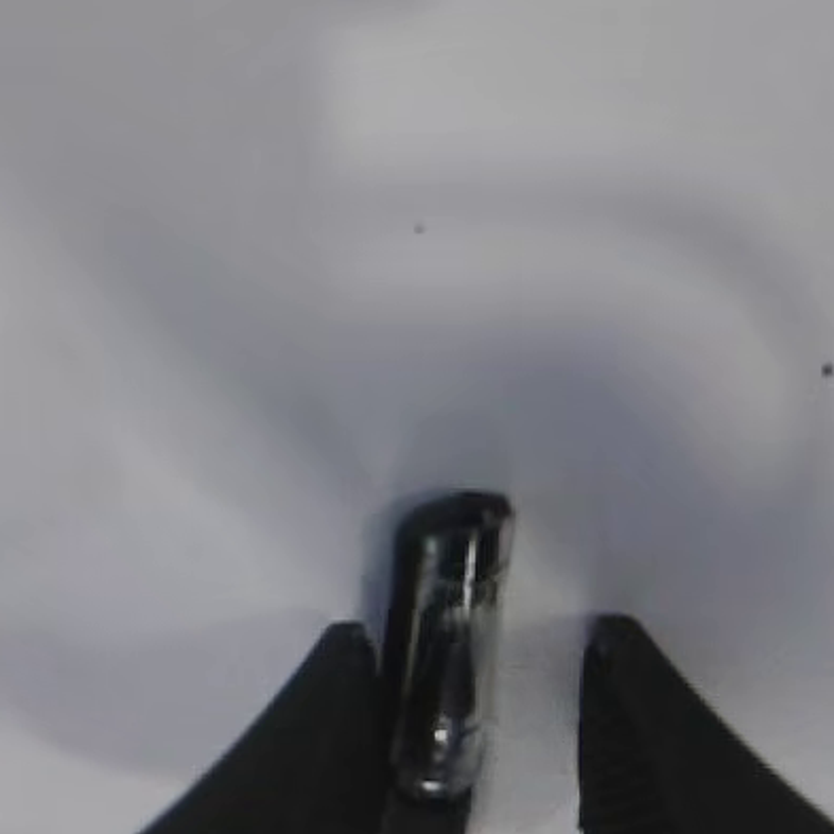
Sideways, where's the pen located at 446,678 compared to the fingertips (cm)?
0.3 centimetres to the left
